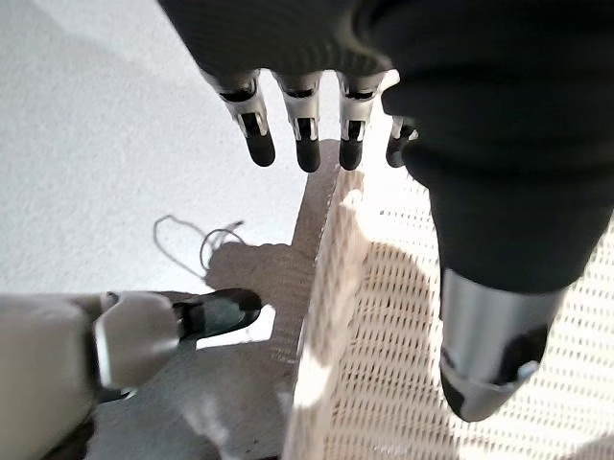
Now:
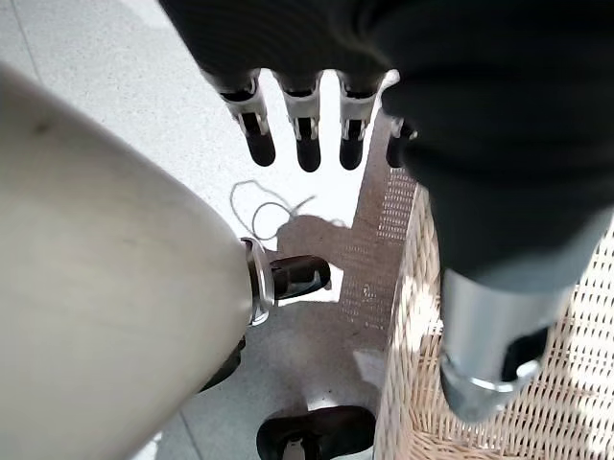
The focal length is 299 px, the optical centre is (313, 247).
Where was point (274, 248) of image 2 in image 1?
[200, 279]
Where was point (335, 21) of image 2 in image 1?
on the gripper
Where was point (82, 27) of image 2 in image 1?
out of view
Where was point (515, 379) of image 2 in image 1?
on the gripper
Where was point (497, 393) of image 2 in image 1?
on the gripper
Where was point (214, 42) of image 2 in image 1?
on the gripper
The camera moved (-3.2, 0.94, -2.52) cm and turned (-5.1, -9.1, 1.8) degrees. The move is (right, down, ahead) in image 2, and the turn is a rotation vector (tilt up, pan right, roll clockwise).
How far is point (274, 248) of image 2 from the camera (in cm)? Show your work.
In image 1: (200, 279)
Lens distortion: small
With the camera's turn undone = (200, 279) rotated by (5.1, 9.1, -1.8) degrees = (253, 254)
Shift in x = 253 - 274 = -21 px
Pixels from centre = 253 - 313 = -60 px
Depth = (focal length * move right - pixels from centre * move ahead) / shift = (299 * (-3.2) - (-60) * (-2.52)) / (-21) = (-956.8 - 151.2) / (-21) = -1108 / (-21) = 52.8 cm
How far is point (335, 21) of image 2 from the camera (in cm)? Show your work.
In image 1: it moves with the camera, so can't triangulate
Depth by eye ≈ 5.7 cm
